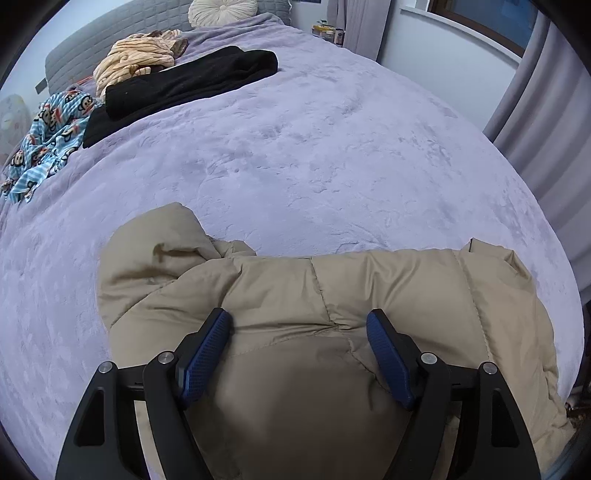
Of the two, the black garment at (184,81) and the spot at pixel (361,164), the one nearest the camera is the spot at pixel (361,164).
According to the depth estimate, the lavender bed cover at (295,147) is 27.5 cm from the camera.
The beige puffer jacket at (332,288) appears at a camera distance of 13.3 cm.
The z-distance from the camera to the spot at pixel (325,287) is 13.4 cm.
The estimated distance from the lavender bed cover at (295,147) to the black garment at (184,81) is 39.6 cm.
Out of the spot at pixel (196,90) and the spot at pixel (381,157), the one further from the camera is the spot at pixel (196,90).
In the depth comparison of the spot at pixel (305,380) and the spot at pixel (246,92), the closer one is the spot at pixel (305,380).
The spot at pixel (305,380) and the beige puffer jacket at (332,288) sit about 5.5 cm from each other.
